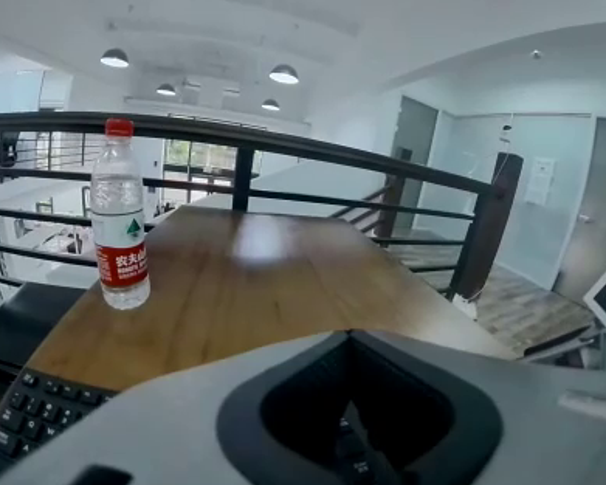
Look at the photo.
[request] How far does the camera sit from the point at (340, 265), in cm?
[reply] 51 cm
[request] Can you tell how far the point at (533, 343) is from the camera, in cm?
[reply] 121 cm
[request] what depth is the point at (304, 79) at
In cm, please.
[reply] 536 cm
[request] Estimate the distance from the camera to the point at (343, 84). In cm, please.
[reply] 380 cm
